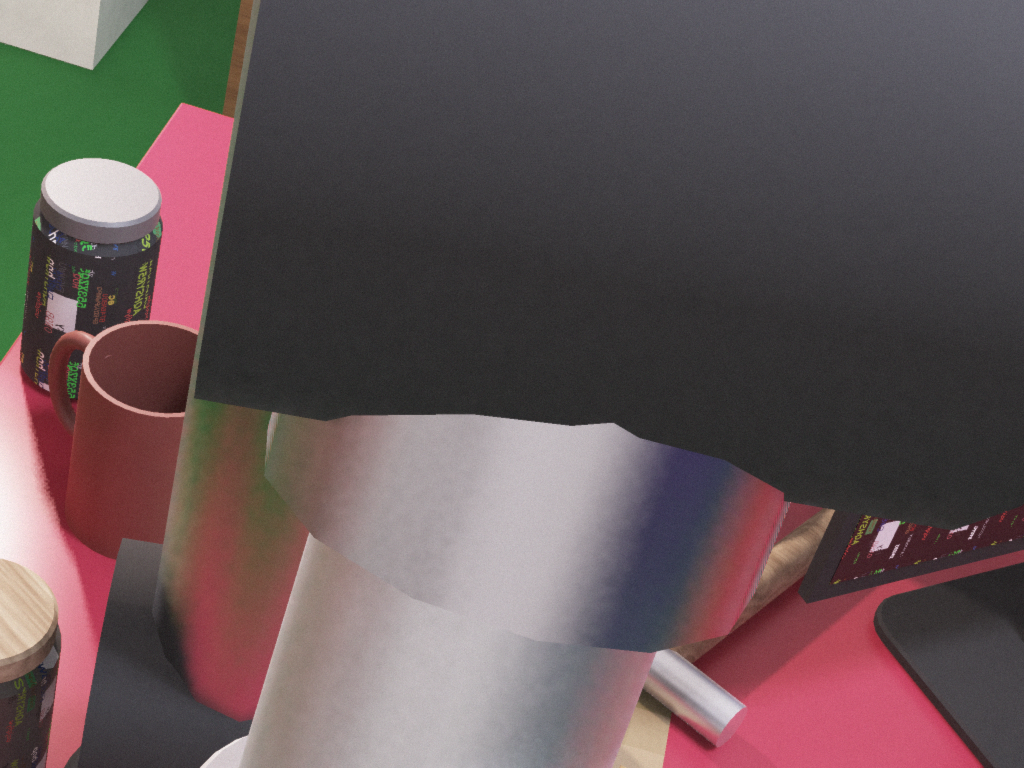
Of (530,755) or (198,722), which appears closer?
(530,755)

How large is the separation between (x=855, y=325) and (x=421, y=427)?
0.063 m

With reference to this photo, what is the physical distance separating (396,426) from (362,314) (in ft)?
0.096

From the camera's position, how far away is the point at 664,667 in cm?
102.9

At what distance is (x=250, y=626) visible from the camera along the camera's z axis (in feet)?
2.389

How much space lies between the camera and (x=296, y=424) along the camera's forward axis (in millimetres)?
291

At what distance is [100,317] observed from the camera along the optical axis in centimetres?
108.0

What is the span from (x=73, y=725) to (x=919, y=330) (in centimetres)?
75.8

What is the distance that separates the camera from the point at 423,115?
0.768 ft

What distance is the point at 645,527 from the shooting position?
27.4 centimetres

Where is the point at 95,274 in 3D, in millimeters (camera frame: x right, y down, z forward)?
(-230, -60, 1060)

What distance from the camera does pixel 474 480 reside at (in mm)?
270

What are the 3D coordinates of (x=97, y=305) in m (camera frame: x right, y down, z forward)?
(-0.232, -0.044, 1.073)

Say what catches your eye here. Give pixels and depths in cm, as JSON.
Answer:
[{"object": "jar", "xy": [88, 259], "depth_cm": 105.3}]

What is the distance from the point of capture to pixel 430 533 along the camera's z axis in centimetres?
27.4

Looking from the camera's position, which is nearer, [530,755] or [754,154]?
[754,154]

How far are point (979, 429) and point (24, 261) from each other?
88.65 inches
